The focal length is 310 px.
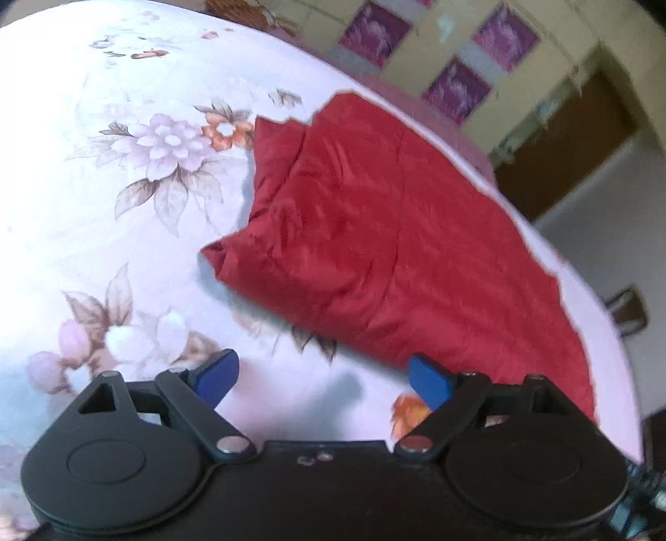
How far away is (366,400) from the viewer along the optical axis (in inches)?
6.84

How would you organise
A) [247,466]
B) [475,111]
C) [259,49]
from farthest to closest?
[475,111] > [259,49] > [247,466]

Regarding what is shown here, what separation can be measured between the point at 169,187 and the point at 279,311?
4.38 inches

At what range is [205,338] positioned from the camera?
5.70 inches

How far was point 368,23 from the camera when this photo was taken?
1.579 metres

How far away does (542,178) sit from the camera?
2409 millimetres

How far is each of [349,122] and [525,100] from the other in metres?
2.330

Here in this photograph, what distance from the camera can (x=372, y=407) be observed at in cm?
17.4

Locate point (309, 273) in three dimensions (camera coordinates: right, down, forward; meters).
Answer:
(-0.008, -0.005, 0.153)

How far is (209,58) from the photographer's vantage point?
29.3cm

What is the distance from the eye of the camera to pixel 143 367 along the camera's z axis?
0.120 m

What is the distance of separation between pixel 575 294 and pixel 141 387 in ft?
2.674

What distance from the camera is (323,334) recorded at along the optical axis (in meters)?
0.169

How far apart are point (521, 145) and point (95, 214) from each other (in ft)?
10.291

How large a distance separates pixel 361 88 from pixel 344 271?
452 mm

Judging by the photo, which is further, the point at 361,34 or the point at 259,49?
the point at 361,34

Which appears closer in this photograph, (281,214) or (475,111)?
(281,214)

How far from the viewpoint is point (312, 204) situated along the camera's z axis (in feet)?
0.616

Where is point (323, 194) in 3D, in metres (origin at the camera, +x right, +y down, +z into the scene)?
(-0.002, -0.059, 0.202)

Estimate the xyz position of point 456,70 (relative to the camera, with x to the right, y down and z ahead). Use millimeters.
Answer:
(929, -1516, 1681)

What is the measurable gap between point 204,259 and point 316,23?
92.75 inches

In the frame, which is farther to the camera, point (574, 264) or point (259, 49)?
point (574, 264)

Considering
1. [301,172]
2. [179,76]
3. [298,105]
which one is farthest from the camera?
[298,105]
